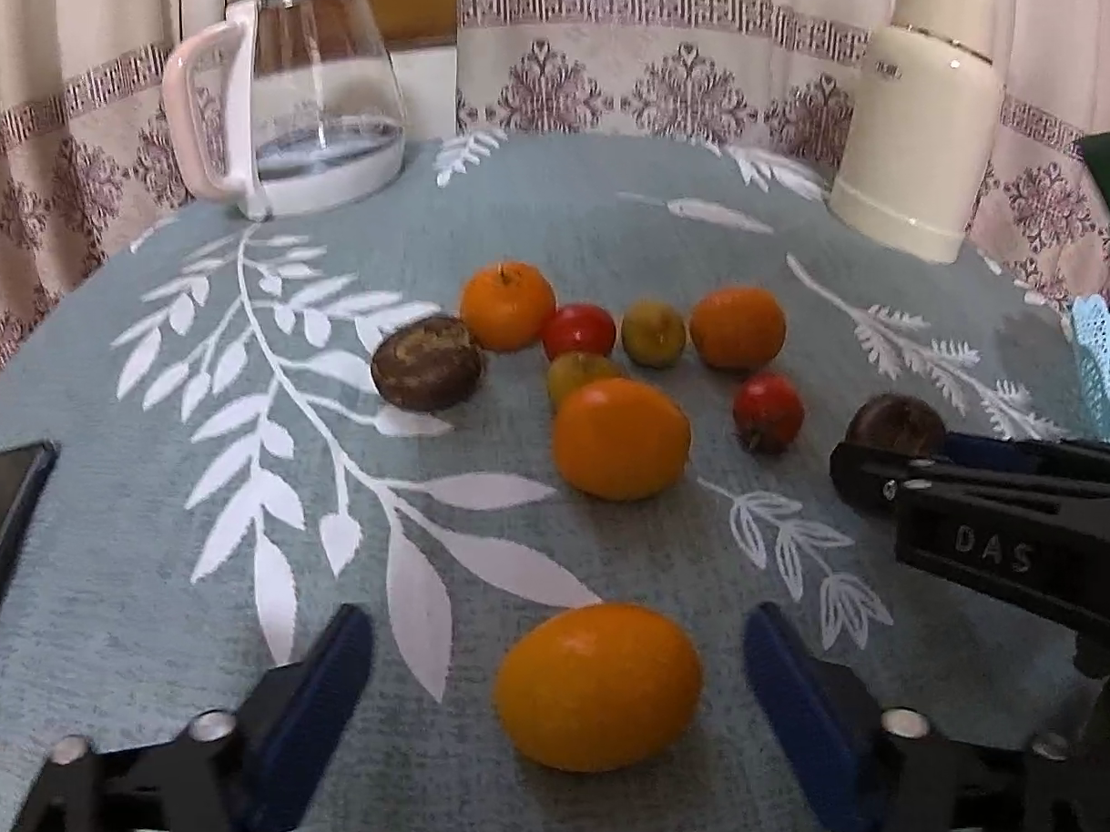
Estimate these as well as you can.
quick depth q: does the orange seen at (597,687) need to go farther from the cam or closer to the cam to get to the dark brown fruit seen at (431,362)?
farther

Compared with the dark brown fruit seen at (431,362), is the orange seen at (597,687) down or up in the picture?
down

Is the dark brown fruit seen at (431,362) narrow enough for gripper fingers that max out at 2.3 inches? Return a boolean.
true

